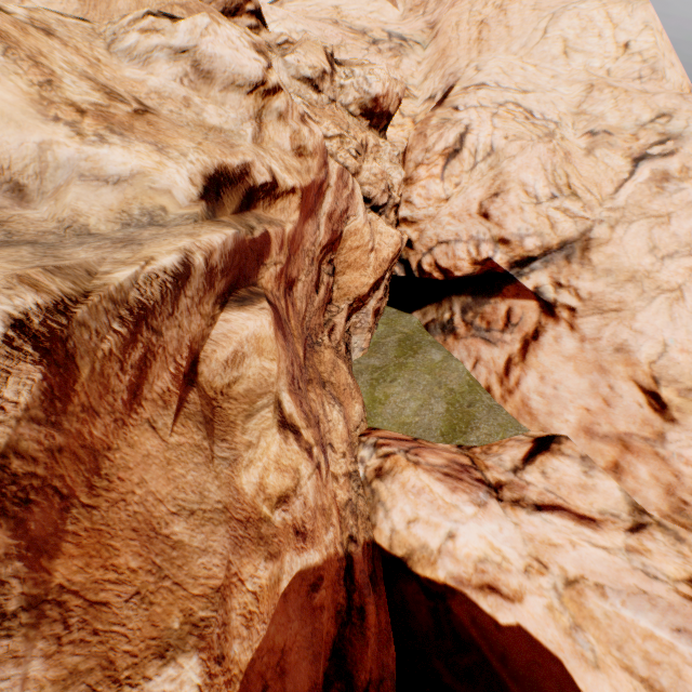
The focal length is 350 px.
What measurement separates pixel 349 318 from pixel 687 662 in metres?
12.7

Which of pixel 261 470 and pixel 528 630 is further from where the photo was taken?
pixel 528 630

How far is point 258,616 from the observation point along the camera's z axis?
3277 millimetres

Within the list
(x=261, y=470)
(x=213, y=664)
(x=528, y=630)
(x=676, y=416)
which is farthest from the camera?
(x=676, y=416)

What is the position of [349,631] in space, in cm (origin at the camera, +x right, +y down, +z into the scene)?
(6, 452, 546)

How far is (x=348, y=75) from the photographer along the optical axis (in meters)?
12.5

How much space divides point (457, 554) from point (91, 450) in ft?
27.0

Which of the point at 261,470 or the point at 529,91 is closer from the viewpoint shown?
the point at 261,470

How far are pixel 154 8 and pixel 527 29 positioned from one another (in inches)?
637

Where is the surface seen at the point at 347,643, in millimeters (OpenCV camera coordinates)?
(25, 4554, 5289)

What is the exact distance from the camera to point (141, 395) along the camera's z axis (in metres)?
2.98

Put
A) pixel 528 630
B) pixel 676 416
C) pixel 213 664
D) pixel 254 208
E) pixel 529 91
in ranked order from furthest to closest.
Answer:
pixel 529 91
pixel 676 416
pixel 528 630
pixel 254 208
pixel 213 664

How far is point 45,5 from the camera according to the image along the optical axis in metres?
11.2

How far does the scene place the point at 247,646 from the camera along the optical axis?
9.92ft

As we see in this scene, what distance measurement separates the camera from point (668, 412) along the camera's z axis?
936cm

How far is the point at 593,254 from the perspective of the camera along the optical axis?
426 inches

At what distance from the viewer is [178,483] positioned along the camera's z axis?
311 cm

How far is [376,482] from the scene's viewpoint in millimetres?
9789

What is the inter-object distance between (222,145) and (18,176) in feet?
8.68

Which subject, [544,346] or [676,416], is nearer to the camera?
[676,416]

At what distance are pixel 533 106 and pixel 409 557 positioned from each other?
16.6 metres

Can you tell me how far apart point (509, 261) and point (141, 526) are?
12812mm

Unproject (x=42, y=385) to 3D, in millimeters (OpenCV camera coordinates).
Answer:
(-1738, 226, 1982)
